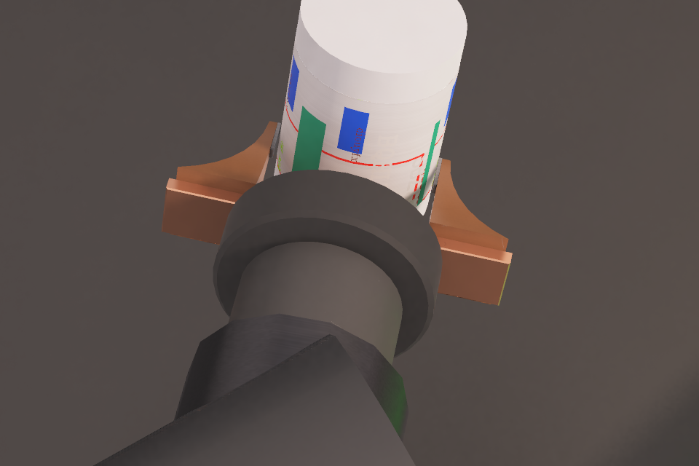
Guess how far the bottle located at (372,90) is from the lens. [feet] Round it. 3 ft
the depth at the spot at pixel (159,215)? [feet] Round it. 4 ft
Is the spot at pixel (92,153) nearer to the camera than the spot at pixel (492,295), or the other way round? The spot at pixel (492,295)
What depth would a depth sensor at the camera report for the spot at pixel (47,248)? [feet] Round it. 4 ft
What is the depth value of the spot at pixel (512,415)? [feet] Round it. 4 ft
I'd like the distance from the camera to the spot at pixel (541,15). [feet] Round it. 4 ft
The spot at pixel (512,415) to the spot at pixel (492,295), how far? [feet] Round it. 1 ft
